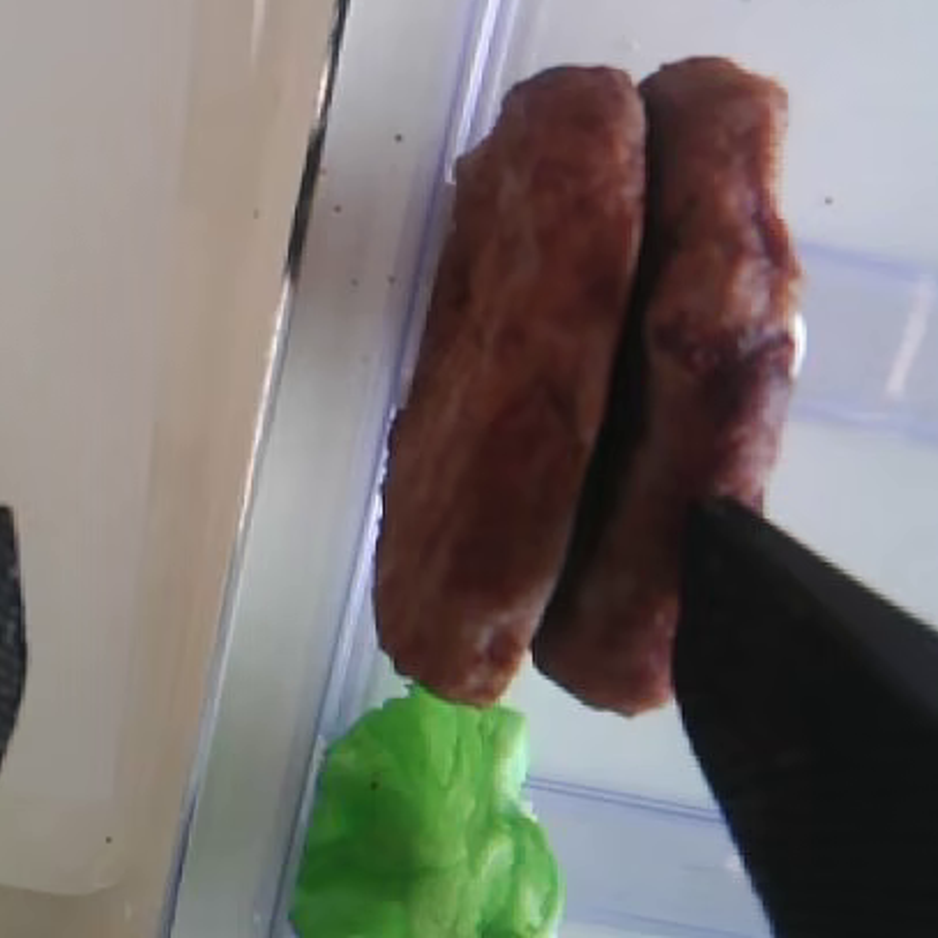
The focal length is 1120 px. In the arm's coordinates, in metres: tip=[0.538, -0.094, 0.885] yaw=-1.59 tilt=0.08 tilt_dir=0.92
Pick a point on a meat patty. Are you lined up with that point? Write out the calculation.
Meat patty: at (496, 425)
Going straight down, the gripper lands at: (380, 312)
Gap right in the image ≈ 0.016 m
Gap up in the image ≈ 0.015 m (as if seen from straight overhead; perspective puts the point's pixel below the landing spot)
Image right, in the arm's axes = (cos(yaw), sin(yaw)) = (cos(-1.59), sin(-1.59)) = (-0.019, -1.000)
Image up, in the arm's axes = (-sin(yaw), cos(yaw)) = (1.000, -0.019)
Move = gap right * image right + gap up * image up = 0.016 * (-0.019, -1.000) + 0.015 * (1.000, -0.019) = (0.015, -0.016) m
Target = tip + move = (0.538, -0.094) + (0.015, -0.016) = (0.553, -0.110) m
Length of the move = sqrt(0.015^2 + (-0.016)^2) = 0.022 m
Lined up (within 0.02 m)? 0.022 >= 0.02, so no
